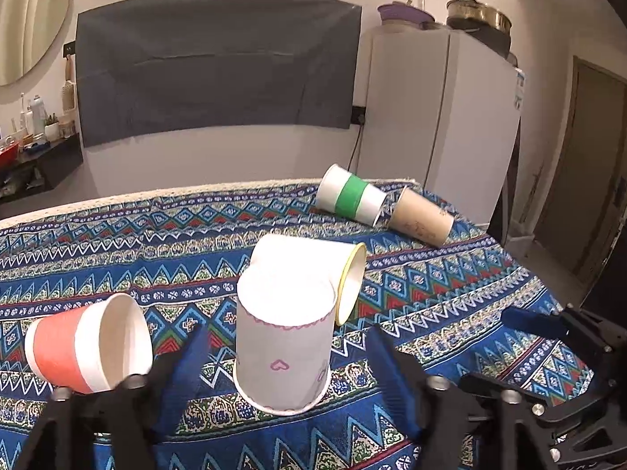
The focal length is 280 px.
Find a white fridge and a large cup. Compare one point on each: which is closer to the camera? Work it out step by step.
White fridge: pixel (443, 104), depth ≈ 65.8 cm
Large cup: pixel (336, 261), depth ≈ 20.6 cm
Compare the depths: 20.6 < 65.8
Closer: large cup
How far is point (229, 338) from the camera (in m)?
0.220
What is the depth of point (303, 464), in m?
0.140
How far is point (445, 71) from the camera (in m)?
0.599
